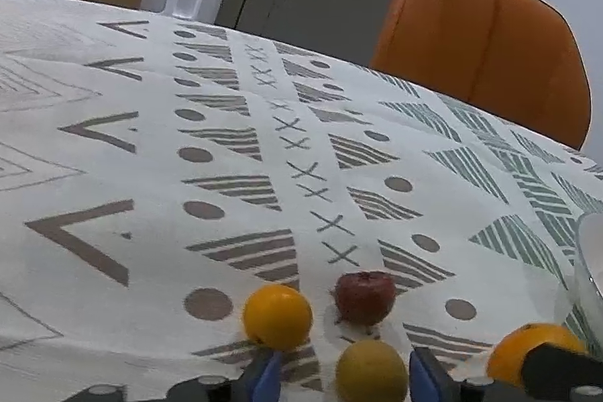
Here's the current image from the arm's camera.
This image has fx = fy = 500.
- At a 1 cm opening, is the dark red fruit near (365, 296) too wide for the gripper fingers? Answer in JSON.
- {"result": true}
- On the screen, to get to the dark red fruit near (365, 296), which vertical direction does the yellow-green fruit near (371, 377) need to take? Answer in JSON.
- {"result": "up"}
